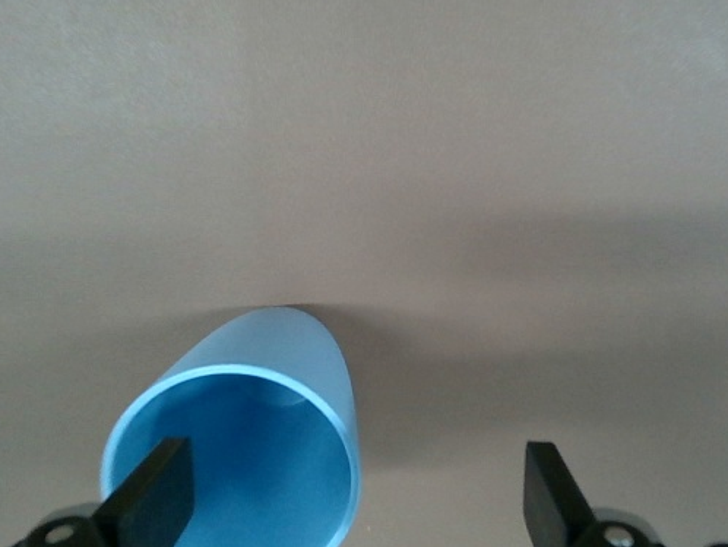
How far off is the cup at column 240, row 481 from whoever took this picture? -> 0.233 meters
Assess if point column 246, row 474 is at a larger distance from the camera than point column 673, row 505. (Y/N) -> N
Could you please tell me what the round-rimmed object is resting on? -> It is on a plain greyish surface.
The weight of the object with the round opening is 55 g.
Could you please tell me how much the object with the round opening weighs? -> 55 g
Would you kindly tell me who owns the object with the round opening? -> The photo can't show that.
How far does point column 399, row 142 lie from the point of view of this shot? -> 0.253 meters
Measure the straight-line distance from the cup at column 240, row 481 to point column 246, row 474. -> 0.005 meters
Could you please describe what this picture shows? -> A blue cup stands on a plain greyish surface, with two black gripper fingers at the bottom of the view.
